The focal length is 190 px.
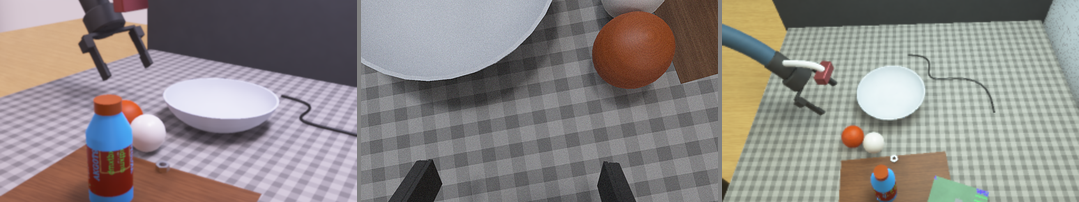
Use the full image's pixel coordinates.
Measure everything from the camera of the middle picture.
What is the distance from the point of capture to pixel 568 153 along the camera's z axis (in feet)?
0.55

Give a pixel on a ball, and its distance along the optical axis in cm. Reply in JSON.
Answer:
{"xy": [633, 50], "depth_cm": 12.2}

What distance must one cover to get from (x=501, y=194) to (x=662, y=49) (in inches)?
6.46

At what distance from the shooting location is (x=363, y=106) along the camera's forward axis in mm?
180

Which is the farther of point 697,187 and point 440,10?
point 440,10

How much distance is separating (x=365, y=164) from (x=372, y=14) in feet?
0.43

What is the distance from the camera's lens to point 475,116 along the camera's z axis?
6.89 inches

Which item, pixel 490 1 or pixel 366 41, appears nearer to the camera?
pixel 366 41

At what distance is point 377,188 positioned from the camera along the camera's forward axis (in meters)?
0.17

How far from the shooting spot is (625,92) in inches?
6.81

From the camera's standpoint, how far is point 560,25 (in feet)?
0.60

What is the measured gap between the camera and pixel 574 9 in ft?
0.60

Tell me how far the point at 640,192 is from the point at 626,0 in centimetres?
15.4

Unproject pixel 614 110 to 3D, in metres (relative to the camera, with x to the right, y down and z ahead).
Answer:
(0.067, 0.008, 0.171)

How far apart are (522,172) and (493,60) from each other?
0.10m

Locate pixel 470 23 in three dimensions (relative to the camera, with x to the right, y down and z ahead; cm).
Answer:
(-6.5, -7.3, 18.1)

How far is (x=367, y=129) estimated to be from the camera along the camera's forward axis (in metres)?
0.18
